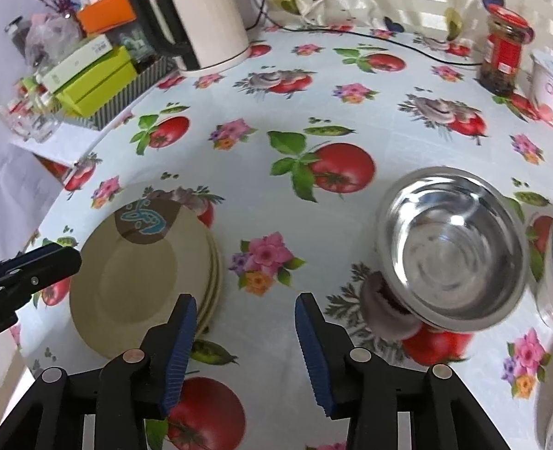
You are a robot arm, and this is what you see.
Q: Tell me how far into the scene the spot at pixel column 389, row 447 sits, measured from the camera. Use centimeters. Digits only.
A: 4.6
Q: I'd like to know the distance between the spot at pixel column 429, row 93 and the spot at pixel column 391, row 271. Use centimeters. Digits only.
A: 28.7
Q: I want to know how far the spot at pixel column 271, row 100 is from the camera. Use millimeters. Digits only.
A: 353
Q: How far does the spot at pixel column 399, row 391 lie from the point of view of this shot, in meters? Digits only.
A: 0.070
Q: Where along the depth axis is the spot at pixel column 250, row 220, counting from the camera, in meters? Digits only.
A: 0.255
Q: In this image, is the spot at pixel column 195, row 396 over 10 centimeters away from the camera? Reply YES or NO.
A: YES
